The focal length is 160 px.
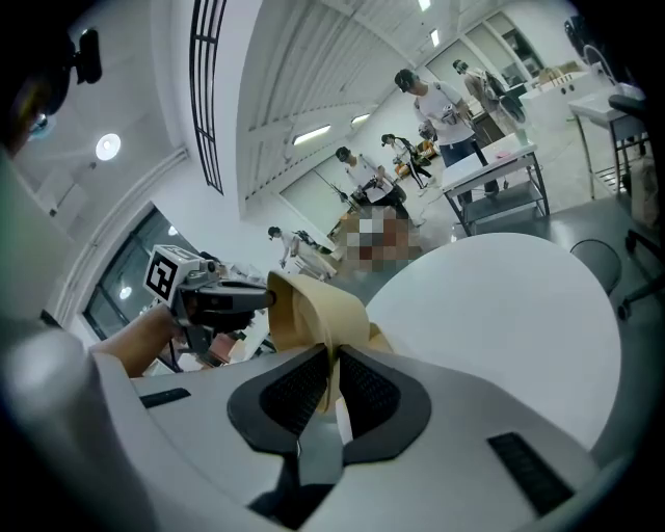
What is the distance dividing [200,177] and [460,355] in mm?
4904

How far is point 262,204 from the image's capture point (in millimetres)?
3538

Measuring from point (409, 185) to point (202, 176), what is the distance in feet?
18.177

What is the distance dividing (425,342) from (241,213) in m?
3.884

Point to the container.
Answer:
(307, 306)

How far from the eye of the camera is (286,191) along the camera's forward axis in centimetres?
395.8

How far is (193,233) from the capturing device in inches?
106.46

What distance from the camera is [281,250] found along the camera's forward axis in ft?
11.796

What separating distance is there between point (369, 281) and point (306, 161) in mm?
4335

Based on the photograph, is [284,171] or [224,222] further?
[284,171]

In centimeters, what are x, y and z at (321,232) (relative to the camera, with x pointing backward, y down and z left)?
(-421.1, -103.0, 33.7)

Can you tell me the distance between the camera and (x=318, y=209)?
432.1 centimetres

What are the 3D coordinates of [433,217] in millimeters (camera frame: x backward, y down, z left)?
(-2114, -804, -1531)

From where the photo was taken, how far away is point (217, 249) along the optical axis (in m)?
2.939

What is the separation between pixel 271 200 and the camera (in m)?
3.665

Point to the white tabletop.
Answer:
[510,311]

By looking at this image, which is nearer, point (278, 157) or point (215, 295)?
point (215, 295)

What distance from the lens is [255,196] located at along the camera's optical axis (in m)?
3.457

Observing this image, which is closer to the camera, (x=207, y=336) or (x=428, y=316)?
(x=207, y=336)
